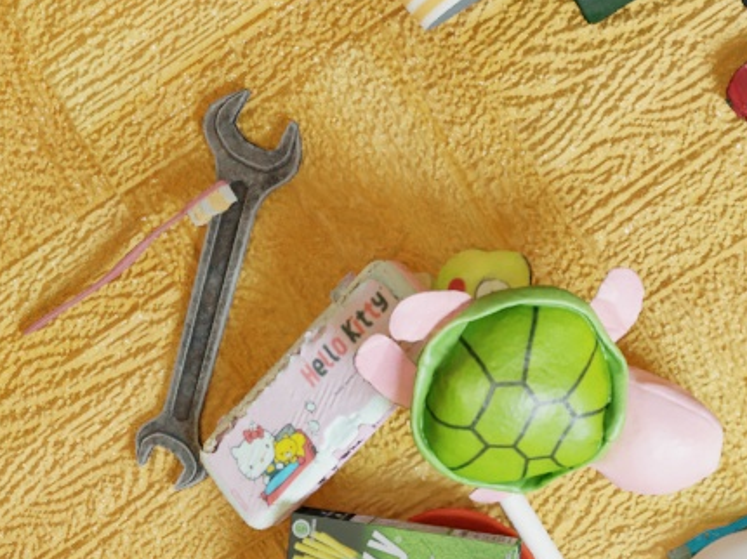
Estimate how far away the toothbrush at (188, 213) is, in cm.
106.7
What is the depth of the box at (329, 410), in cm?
102.9
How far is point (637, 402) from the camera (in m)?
0.94
